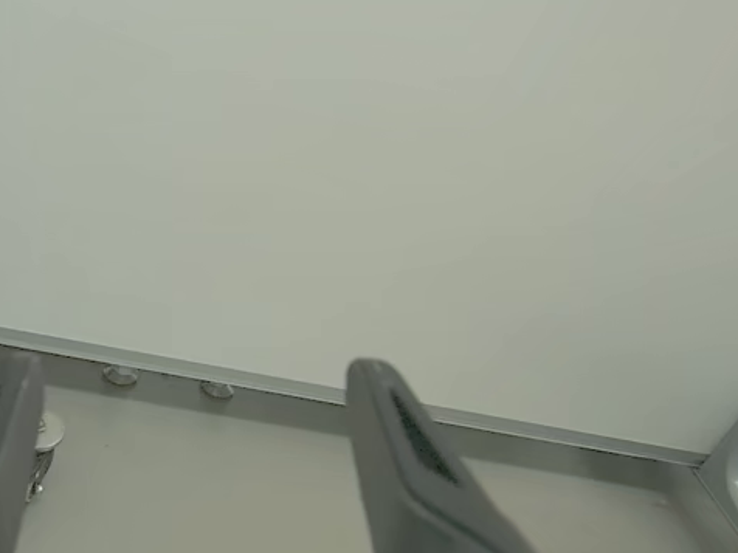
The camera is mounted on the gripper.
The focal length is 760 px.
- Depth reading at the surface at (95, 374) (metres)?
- About 0.782 meters
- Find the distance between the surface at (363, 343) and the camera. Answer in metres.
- About 0.756 meters
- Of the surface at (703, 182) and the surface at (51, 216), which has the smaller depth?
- The surface at (51, 216)
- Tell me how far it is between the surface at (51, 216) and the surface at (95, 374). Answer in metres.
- About 0.230 meters
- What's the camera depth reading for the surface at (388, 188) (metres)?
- About 0.676 meters
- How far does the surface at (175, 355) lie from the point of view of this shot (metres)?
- About 0.724 meters
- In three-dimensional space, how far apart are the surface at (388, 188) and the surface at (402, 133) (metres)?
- About 0.048 meters
